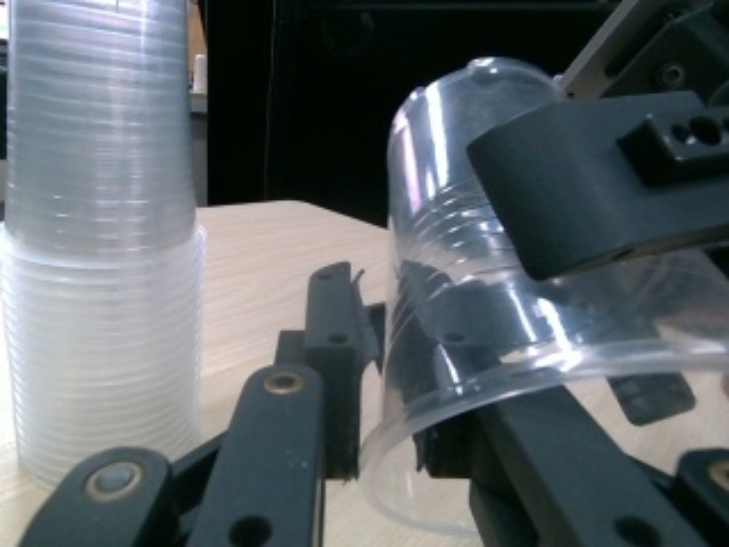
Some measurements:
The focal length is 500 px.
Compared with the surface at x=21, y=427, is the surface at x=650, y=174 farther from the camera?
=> No
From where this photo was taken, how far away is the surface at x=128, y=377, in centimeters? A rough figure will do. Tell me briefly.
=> Around 17 cm.
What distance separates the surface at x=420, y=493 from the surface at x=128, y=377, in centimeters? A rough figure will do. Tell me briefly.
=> About 12 cm apart.
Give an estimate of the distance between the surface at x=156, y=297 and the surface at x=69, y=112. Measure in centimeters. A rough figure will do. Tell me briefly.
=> About 6 cm, straight-line.
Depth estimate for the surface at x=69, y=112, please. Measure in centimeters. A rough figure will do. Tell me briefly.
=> I'd estimate 14 cm.
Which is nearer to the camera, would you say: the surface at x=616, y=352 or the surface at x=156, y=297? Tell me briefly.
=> The surface at x=616, y=352 is closest.
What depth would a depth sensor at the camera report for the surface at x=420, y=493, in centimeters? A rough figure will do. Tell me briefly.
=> Roughly 9 cm.
